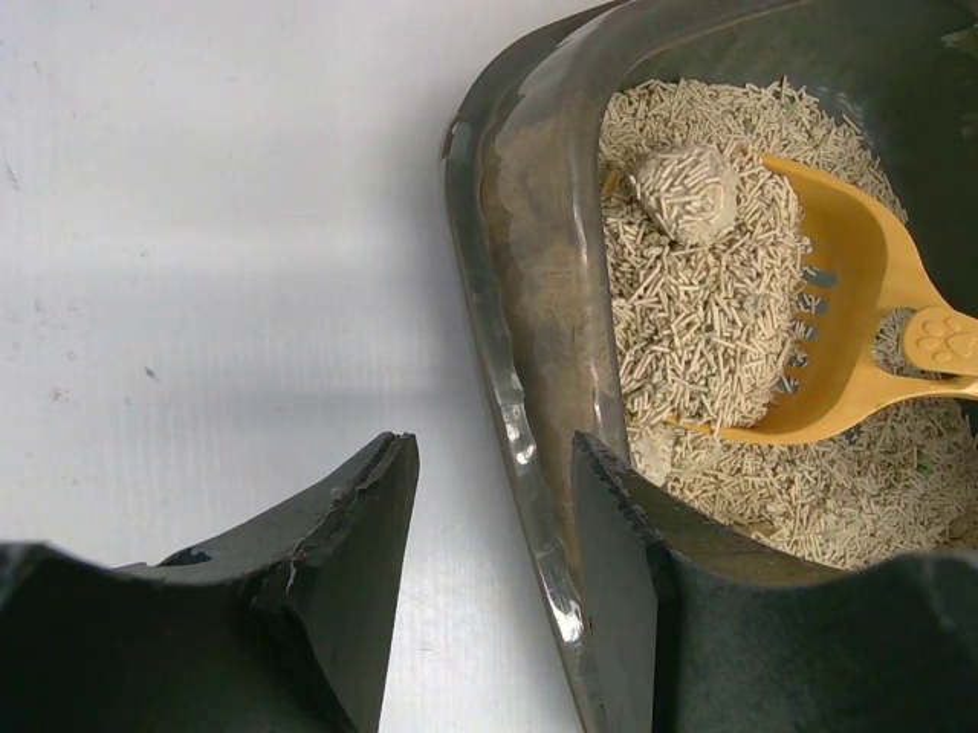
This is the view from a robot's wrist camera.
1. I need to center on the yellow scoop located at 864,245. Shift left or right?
That's right.
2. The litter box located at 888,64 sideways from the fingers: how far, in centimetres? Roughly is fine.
Should be 17 cm to the right.
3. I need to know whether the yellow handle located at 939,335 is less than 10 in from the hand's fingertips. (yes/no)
yes
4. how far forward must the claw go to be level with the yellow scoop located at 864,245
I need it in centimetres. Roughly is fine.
9 cm.
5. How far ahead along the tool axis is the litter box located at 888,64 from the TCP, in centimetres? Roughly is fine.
That'd be 19 cm.
